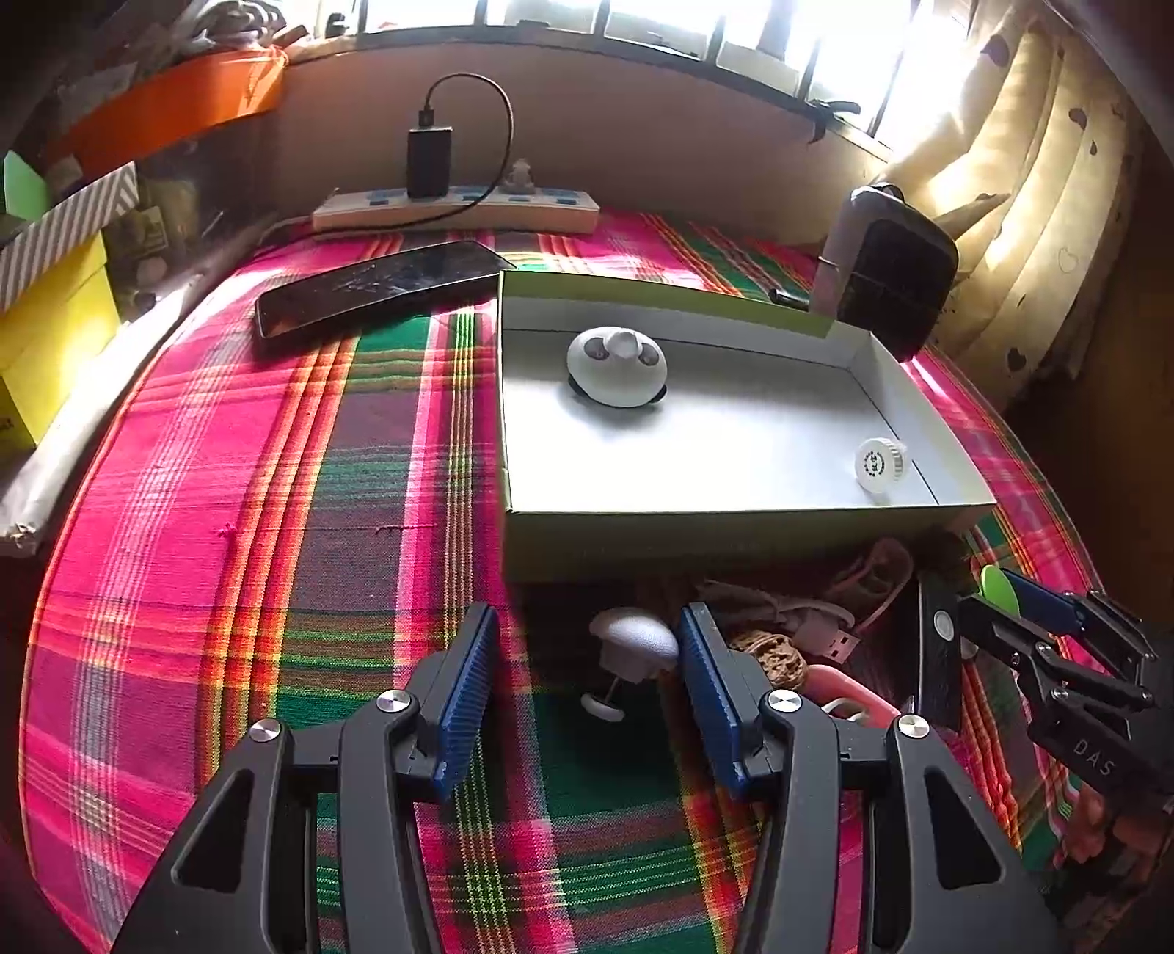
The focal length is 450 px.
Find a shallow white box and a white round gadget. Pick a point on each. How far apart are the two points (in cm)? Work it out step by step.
Shallow white box: at (731, 472), depth ≈ 18.2 cm
White round gadget: at (613, 365), depth ≈ 18.7 cm
Offset across the image ≈ 6.7 cm
Depth offset = 18.7 - 18.2 = 0.5 cm
Straight-line distance = √(offset across the image² + depth offset²) = √(6.7² + 0.5²) = 6.7 cm
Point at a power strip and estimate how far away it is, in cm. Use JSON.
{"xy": [552, 210], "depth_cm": 32.7}
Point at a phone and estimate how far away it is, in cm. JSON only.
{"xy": [409, 282], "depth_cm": 22.6}
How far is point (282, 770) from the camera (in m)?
0.05
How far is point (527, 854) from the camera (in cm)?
8.7
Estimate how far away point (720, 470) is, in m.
0.18
